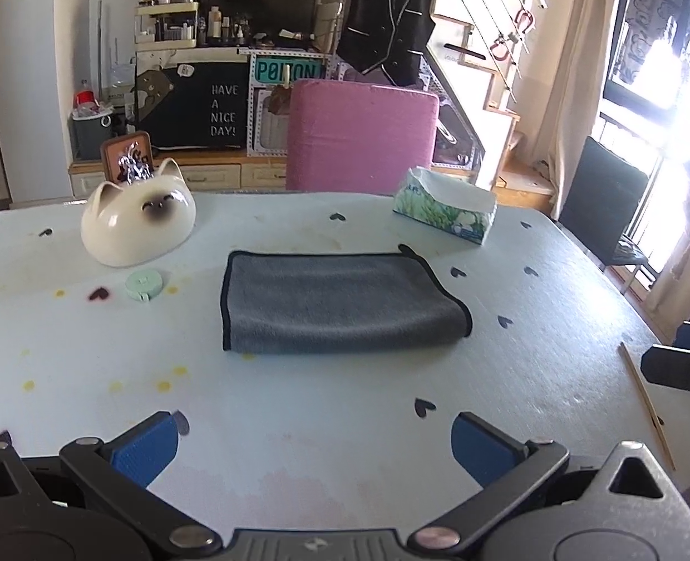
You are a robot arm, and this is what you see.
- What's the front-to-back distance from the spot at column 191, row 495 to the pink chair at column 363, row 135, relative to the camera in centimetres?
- By about 160.6 centimetres.
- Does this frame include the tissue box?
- yep
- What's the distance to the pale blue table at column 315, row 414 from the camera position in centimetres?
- The pale blue table at column 315, row 414 sits about 38.4 centimetres away.
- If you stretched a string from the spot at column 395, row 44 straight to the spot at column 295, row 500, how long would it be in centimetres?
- About 204.1 centimetres, straight-line.
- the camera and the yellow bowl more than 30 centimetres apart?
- This photo doesn't show any yellow bowl.
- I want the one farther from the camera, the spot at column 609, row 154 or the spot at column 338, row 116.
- The spot at column 338, row 116 is farther.
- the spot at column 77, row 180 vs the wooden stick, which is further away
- I think the spot at column 77, row 180.
